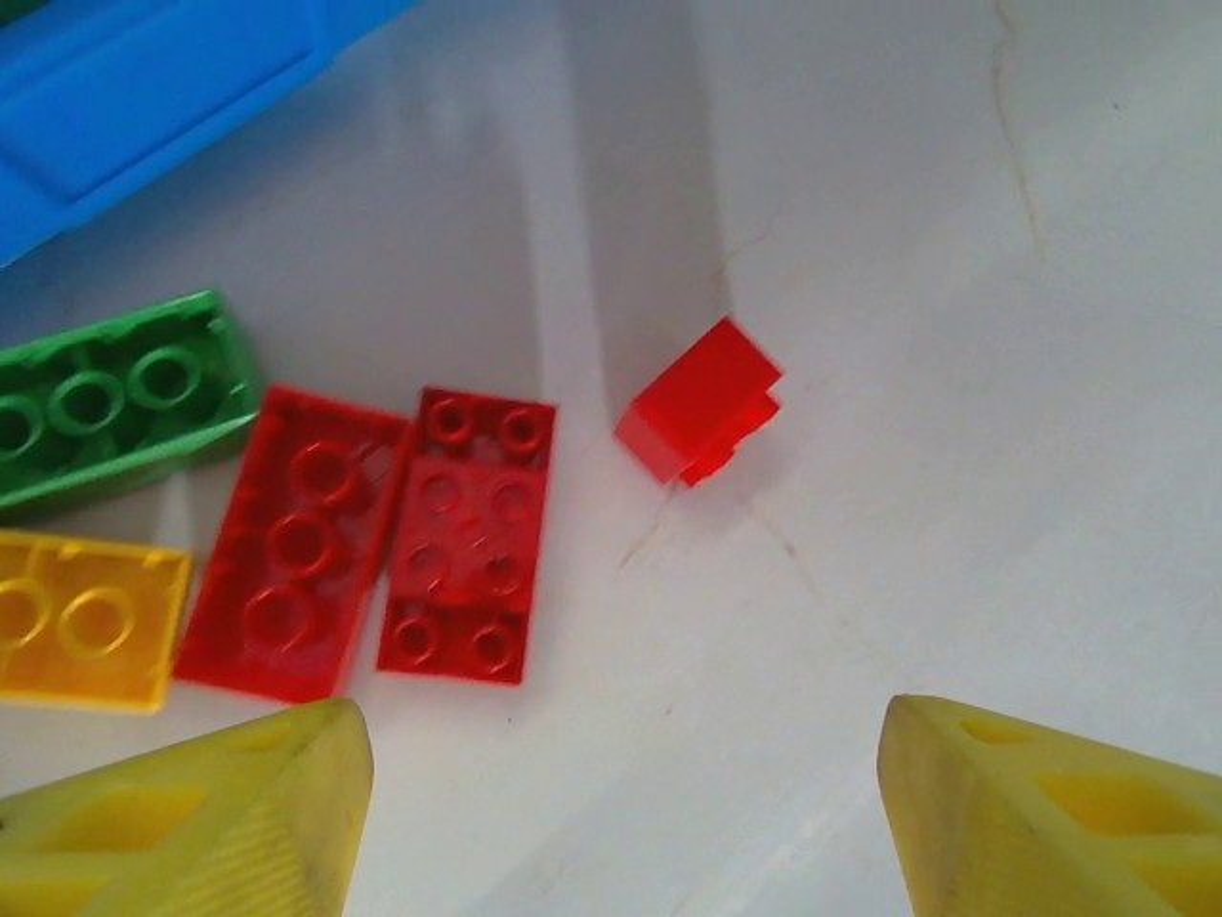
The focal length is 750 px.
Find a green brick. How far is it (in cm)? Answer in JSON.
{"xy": [115, 392], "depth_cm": 15.8}
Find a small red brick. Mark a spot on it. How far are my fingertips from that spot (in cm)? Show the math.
Where the fingertips would meet: pixel (624, 737), depth ≈ 9.4 cm
Small red brick: pixel (701, 405), depth ≈ 16.7 cm
Ahead = object depth − fingertip depth = 16.7 − 9.4 = 7.3 cm
Right of the fingertips ≈ 1.8 cm
Down from the fingertips ≈ -4.6 cm
Distance = √(ahead² + right² + down²) = √(7.3² + 1.8² + (-4.6)²) = 8.8 cm
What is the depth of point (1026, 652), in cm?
20.0
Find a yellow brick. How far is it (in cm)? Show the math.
Pixel: (77, 621)
Opposite edges: (84, 703), (97, 541)
Size in the image = √((97 − 84)² + (703 − 541)²) = 163 px
Physical size ≈ 3.2 cm
Depth = focal length × physical size / size in the image = 750 × 3.2 / 163 = 14.7 cm
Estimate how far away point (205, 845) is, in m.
0.061
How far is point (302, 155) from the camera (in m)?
0.197
